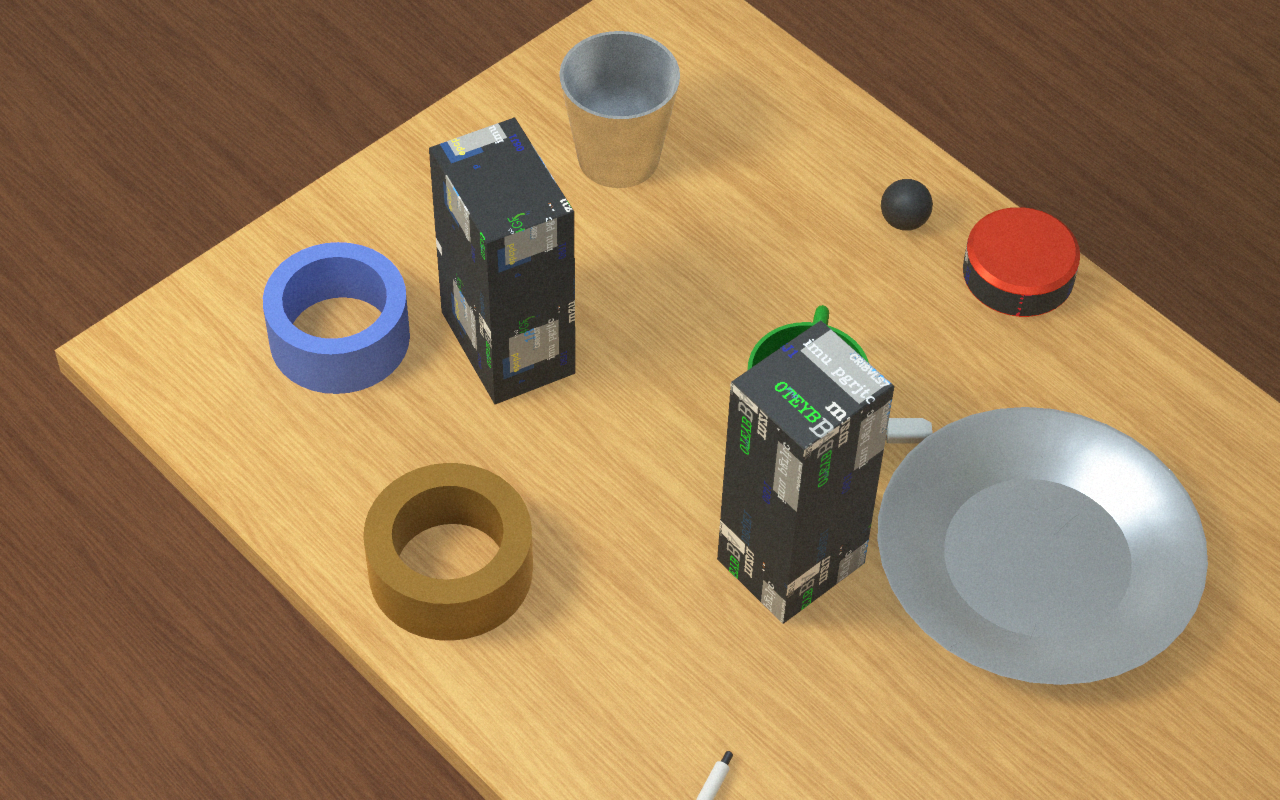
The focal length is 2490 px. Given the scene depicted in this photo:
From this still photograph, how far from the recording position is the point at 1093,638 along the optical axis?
1.70m

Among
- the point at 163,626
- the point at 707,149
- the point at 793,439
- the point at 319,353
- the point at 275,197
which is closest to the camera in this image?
the point at 793,439

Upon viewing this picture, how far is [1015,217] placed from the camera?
1.88 m

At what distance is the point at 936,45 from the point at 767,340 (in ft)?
4.05

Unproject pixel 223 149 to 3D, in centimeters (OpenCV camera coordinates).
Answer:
(-46.8, -28.1, 279.4)

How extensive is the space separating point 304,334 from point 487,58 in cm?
114.9

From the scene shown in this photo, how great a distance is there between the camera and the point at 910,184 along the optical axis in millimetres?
1896

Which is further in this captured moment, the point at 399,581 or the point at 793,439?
the point at 399,581

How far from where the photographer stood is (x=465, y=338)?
182.4 cm

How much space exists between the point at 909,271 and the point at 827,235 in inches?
2.77

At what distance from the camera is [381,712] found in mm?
2376

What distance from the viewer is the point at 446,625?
1682 millimetres

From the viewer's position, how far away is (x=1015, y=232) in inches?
73.83

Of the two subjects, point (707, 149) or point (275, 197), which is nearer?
point (707, 149)

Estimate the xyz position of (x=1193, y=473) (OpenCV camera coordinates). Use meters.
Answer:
(0.398, 0.053, 1.790)

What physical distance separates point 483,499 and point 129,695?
797 millimetres

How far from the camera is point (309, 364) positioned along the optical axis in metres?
1.79

